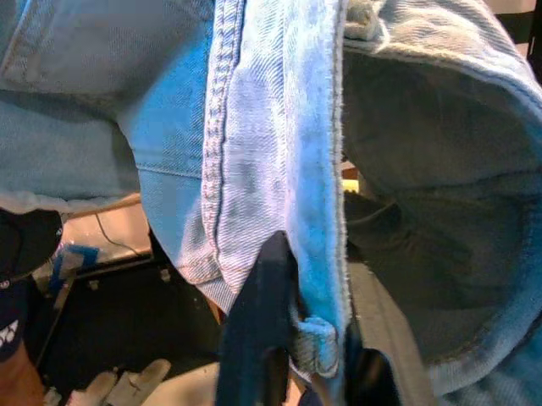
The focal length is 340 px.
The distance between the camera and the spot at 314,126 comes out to 6.8 cm.
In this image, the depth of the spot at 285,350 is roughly 6.6 cm.
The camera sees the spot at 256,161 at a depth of 11.7 cm.
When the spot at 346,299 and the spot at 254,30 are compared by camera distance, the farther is the spot at 254,30.
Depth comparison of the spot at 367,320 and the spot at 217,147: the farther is the spot at 217,147.
